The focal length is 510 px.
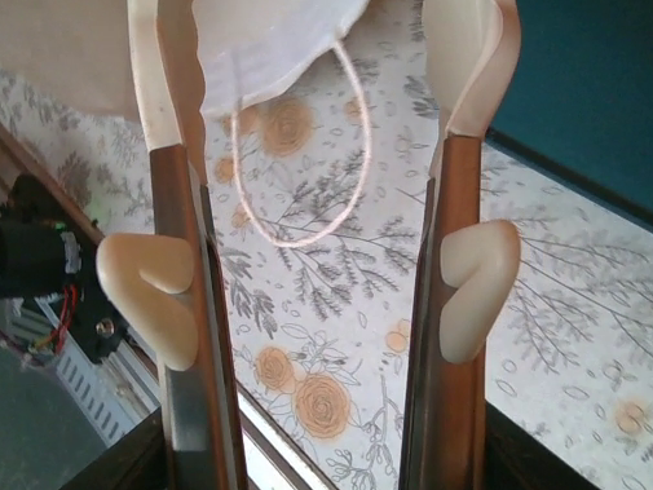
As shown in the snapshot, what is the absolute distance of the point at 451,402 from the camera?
0.076 meters

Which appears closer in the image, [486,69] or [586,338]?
[486,69]

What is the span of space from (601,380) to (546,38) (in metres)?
0.168

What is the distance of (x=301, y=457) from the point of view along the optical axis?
31.0 centimetres

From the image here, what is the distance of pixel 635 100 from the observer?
23.3 centimetres

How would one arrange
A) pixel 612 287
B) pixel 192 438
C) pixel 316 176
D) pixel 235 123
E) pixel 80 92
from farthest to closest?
pixel 235 123, pixel 316 176, pixel 80 92, pixel 612 287, pixel 192 438

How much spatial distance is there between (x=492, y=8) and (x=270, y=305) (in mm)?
264

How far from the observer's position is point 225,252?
1.156 feet

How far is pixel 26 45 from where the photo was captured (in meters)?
0.249

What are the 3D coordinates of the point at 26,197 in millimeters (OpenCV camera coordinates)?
(-277, -44, 455)

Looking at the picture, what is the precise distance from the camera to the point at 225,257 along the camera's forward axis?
0.352m

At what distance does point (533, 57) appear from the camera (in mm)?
256

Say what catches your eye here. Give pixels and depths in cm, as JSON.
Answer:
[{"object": "white paper", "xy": [272, 3], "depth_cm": 30.8}]

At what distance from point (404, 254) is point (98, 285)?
0.255 m

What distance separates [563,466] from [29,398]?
507 millimetres

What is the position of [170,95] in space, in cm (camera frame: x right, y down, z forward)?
(-2.9, -2.8, 9.3)

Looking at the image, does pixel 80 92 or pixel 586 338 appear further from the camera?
pixel 80 92

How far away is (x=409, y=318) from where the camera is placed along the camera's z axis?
11.20 inches
